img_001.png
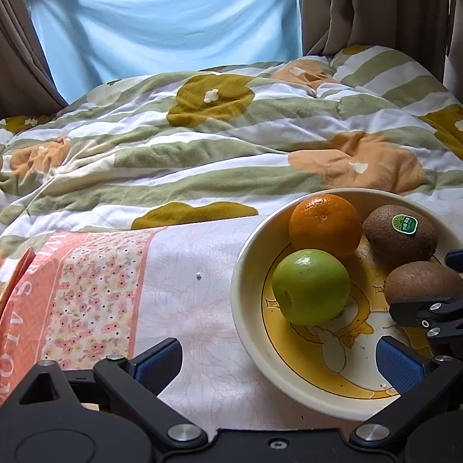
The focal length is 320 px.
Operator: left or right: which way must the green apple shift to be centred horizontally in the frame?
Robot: left
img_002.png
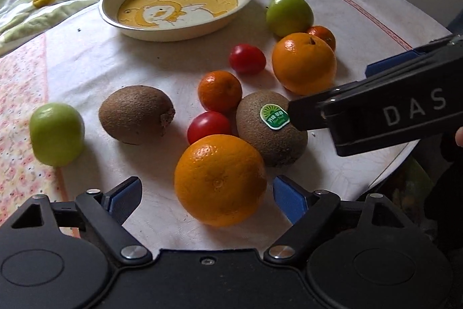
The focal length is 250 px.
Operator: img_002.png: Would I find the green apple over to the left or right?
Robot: left
